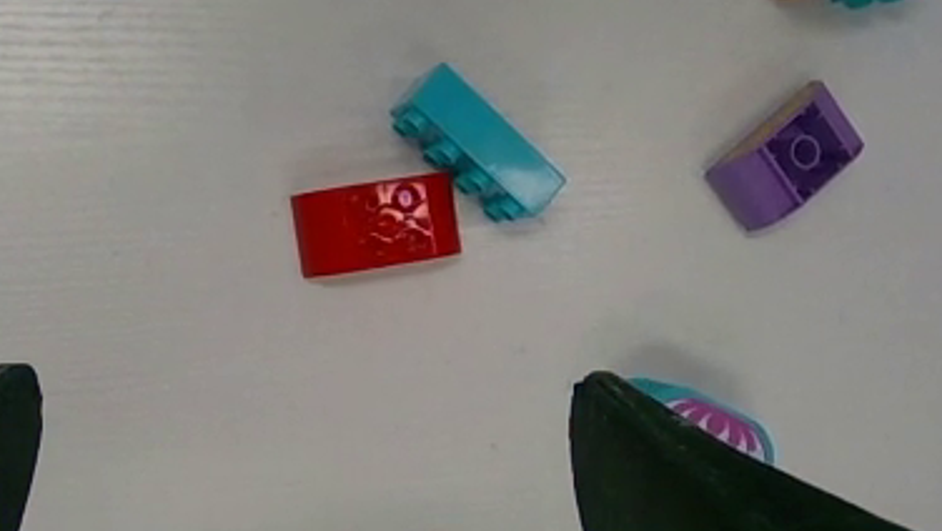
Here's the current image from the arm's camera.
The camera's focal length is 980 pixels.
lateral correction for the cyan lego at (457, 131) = right
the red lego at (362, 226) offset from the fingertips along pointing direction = 16 cm
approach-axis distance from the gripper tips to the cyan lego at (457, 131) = 18 cm
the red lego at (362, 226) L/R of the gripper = right
